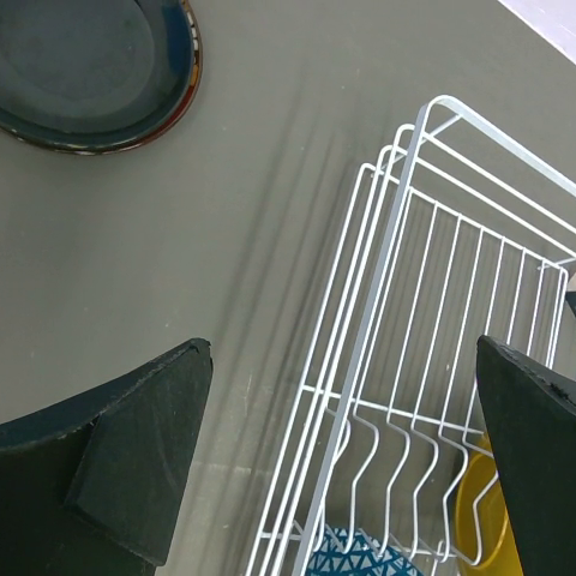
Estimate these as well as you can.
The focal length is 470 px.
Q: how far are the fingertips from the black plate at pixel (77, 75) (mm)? Approximately 283 mm.
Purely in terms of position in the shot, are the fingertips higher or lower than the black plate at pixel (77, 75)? Lower.
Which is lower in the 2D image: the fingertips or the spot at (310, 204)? The fingertips.
